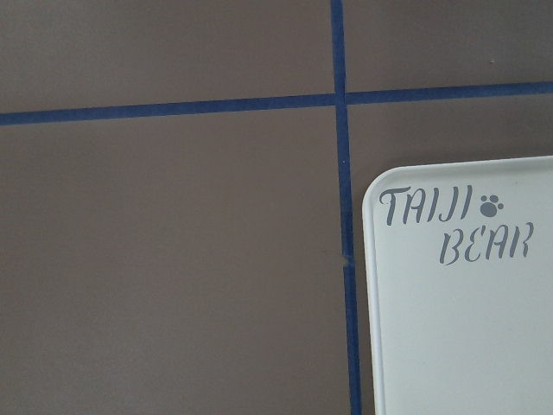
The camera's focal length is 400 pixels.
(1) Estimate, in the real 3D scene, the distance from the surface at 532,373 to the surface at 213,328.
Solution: approx. 27.8 centimetres
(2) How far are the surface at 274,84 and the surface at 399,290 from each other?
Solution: approx. 20.3 centimetres
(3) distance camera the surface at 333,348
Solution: approx. 34.6 centimetres
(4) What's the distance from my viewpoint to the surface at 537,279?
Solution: approx. 34.1 centimetres
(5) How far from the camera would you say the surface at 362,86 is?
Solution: approx. 33.3 centimetres
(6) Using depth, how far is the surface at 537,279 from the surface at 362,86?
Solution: approx. 22.2 centimetres
